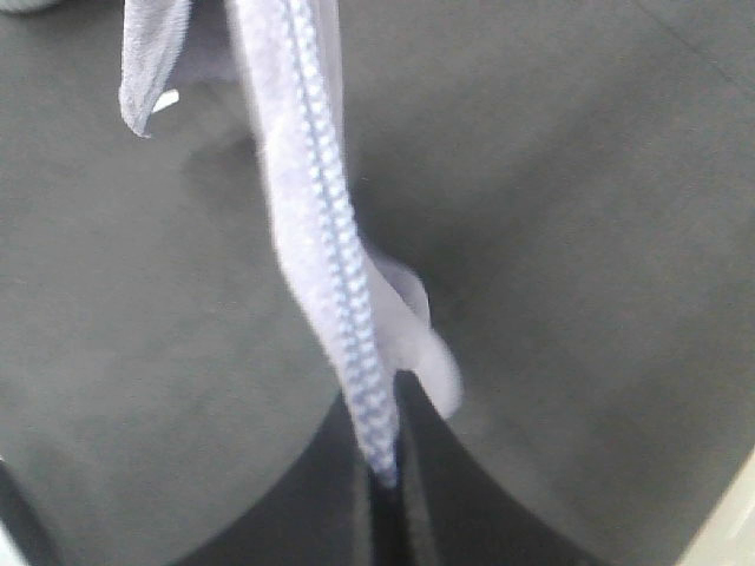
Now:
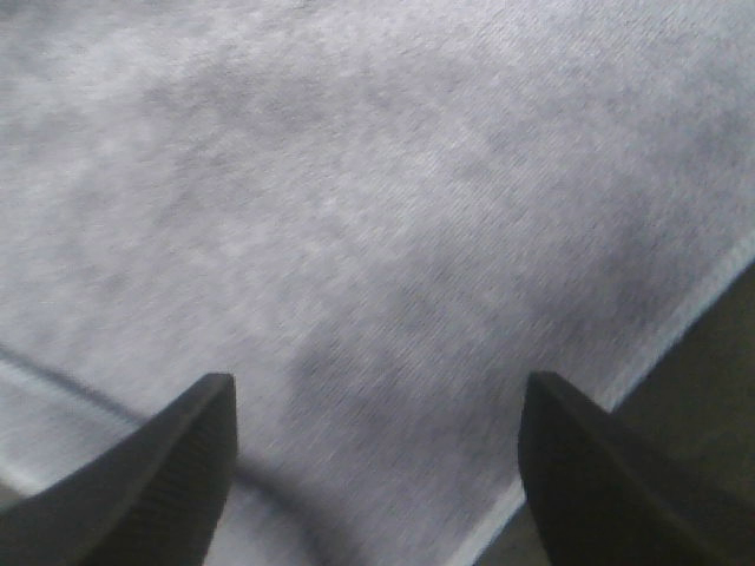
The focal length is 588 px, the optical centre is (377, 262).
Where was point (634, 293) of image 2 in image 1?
[448, 339]
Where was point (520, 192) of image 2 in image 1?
[416, 289]
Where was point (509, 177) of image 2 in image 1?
[414, 282]
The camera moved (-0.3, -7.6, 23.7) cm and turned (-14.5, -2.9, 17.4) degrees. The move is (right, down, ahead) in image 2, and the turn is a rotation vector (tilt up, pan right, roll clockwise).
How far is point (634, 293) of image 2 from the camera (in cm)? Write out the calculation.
Match in image 1: (448, 339)
Lens distortion: small
Without the rotation = (448, 339) rotated by (14.5, 2.9, -17.4) degrees = (476, 162)
Parallax in x = 476 - 634 = -158 px
Pixels from centre = 476 - 377 = 99 px
Depth = (focal length * move right - pixels from centre * move ahead) / parallax = (588 * (-0.3) - 99 * 23.7) / (-158) = (-176.4 - 2346.3) / (-158) = -2522.7 / (-158) = 16.0 cm
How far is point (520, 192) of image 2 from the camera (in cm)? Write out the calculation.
Match in image 1: (416, 289)
Lens distortion: small
Without the rotation = (416, 289) rotated by (14.5, 2.9, -17.4) degrees = (430, 122)
Parallax in x = 430 - 520 = -90 px
Pixels from centre = 430 - 377 = 53 px
Depth = (focal length * move right - pixels from centre * move ahead) / parallax = (588 * (-0.3) - 53 * 23.7) / (-90) = (-176.4 - 1256.1) / (-90) = -1432.5 / (-90) = 15.9 cm
